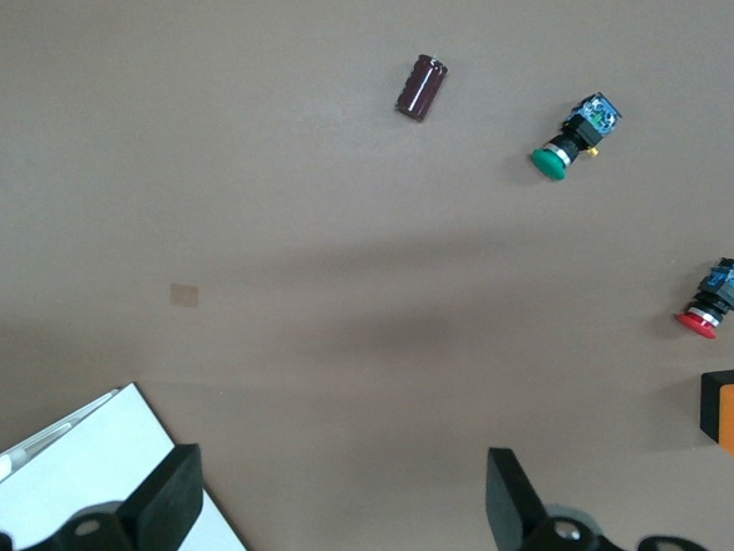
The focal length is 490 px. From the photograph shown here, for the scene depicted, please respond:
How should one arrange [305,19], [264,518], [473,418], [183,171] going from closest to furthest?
[305,19]
[183,171]
[473,418]
[264,518]

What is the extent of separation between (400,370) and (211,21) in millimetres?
394

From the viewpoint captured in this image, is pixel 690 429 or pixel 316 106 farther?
pixel 690 429

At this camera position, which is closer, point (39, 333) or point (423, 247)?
point (423, 247)

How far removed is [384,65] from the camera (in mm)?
462

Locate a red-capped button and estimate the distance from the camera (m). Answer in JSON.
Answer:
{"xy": [719, 299], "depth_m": 0.470}

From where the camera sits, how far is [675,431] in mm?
525

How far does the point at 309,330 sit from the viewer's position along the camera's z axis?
20.51 inches

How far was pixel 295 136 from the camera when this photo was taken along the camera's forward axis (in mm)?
480

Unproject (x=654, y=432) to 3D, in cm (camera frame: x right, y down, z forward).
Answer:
(32.1, 17.5, 52.7)

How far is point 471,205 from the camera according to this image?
0.485 meters

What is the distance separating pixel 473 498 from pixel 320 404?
0.690ft

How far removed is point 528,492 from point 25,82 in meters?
0.576

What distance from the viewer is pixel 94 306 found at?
0.528m

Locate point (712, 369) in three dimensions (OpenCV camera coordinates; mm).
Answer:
(374, 102, 509)

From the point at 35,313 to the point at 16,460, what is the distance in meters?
0.192

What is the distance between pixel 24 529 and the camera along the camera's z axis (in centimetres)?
36.0

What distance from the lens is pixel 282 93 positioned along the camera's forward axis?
0.472 metres
